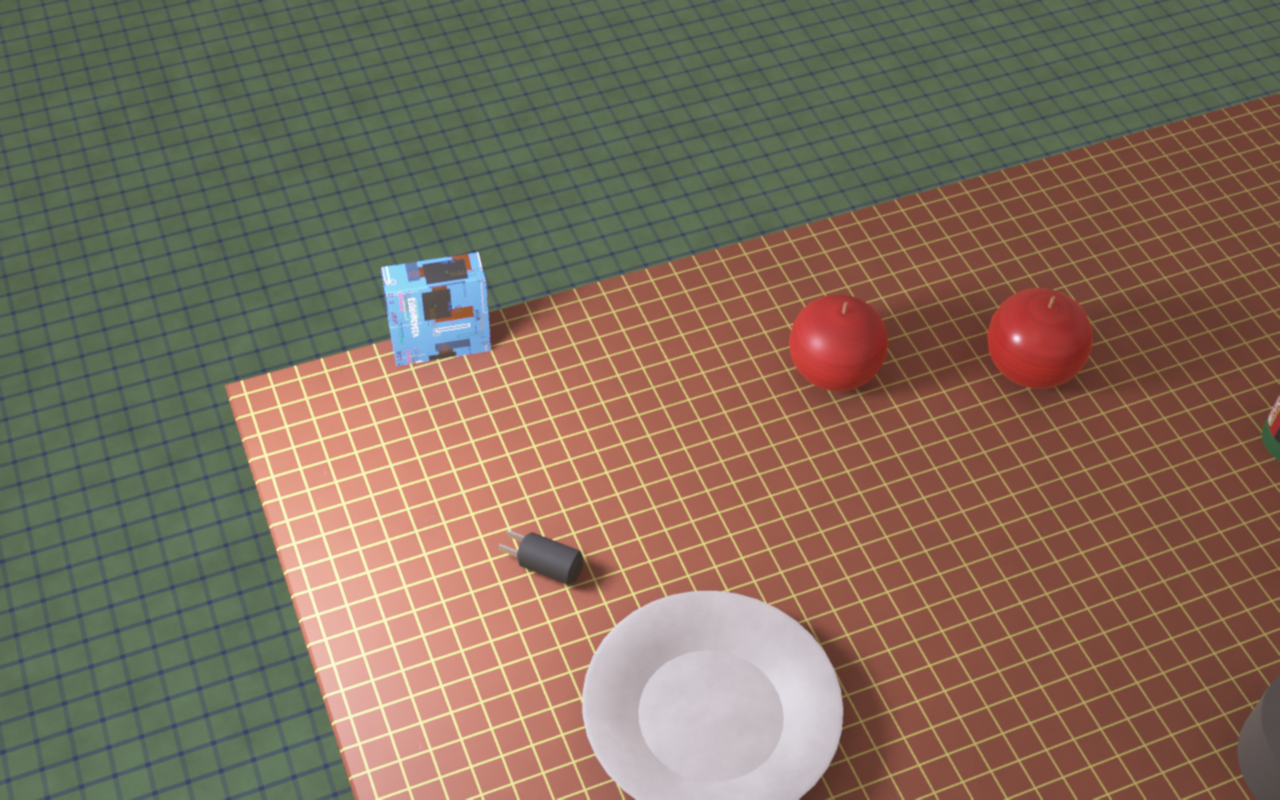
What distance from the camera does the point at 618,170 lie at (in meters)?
2.64

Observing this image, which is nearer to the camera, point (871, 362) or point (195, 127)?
point (871, 362)

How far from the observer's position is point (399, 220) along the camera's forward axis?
2.56 metres

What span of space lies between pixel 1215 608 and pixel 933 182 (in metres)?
1.59

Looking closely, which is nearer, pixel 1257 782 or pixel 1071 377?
pixel 1257 782

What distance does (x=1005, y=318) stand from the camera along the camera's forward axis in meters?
1.22

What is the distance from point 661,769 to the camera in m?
1.04

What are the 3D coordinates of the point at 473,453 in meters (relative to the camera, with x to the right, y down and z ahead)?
(-0.122, 0.039, 1.197)

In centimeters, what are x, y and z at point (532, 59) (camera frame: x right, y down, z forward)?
(-18.5, -58.7, 280.9)

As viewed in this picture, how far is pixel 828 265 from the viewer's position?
4.348ft

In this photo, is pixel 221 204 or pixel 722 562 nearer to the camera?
pixel 722 562

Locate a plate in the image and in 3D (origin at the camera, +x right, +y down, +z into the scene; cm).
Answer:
(712,701), at (4.8, 19.8, 107.0)

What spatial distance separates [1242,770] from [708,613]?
1.177ft

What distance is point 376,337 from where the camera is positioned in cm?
240.5

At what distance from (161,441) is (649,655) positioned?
4.504 ft

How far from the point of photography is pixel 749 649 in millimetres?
1091

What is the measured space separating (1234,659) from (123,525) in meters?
1.54

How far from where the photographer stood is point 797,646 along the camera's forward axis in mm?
1083
